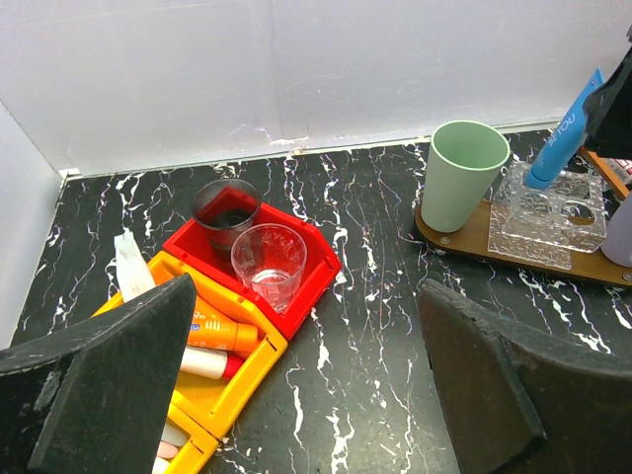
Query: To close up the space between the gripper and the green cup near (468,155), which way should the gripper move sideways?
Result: right
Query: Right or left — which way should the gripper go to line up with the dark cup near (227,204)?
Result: left
